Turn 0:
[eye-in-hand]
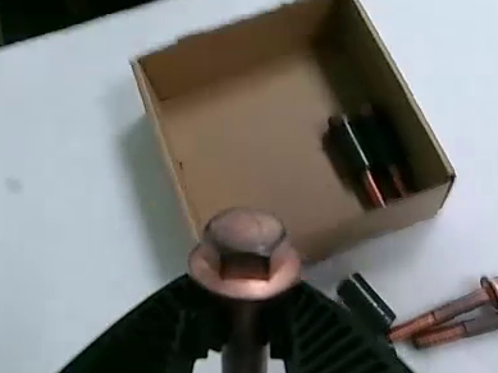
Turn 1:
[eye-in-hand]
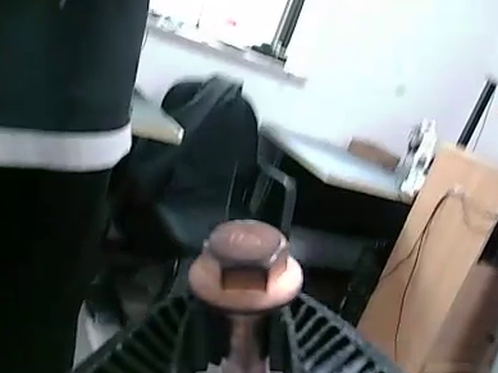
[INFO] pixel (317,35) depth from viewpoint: 228 centimeters
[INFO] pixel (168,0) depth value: 205 centimeters
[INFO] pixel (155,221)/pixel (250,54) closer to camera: pixel (155,221)
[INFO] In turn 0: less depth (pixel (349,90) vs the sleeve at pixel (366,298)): the sleeve at pixel (366,298)
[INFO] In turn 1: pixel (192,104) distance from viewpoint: 192 centimeters
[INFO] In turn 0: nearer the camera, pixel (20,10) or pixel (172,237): pixel (172,237)
